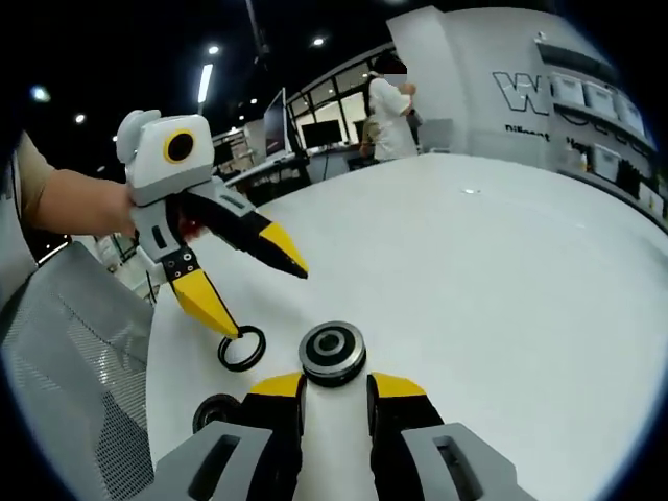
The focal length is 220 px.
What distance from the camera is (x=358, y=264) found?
23.3 centimetres

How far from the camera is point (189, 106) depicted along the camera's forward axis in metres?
2.378

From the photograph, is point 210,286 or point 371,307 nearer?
point 210,286

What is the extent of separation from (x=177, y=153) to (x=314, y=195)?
0.425 metres

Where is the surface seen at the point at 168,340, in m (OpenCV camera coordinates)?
(-0.190, 0.087, 0.184)

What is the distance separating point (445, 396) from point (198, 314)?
0.495ft

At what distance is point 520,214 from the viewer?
0.255 meters

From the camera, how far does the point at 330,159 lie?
5.998 ft

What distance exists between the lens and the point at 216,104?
9.173 feet

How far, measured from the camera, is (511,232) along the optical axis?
22.1 centimetres

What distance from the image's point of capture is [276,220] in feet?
1.389

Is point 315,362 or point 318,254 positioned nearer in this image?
point 315,362

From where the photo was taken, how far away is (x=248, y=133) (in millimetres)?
3810

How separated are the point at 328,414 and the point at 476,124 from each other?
2.292 meters

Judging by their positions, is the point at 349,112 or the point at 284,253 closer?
the point at 284,253

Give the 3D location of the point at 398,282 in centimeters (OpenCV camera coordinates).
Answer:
(5.6, 1.7, 19.5)

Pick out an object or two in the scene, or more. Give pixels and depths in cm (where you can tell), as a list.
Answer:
- person (391, 98)
- wheel (334, 353): 12.3 cm

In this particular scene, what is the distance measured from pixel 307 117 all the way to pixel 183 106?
251.8 centimetres
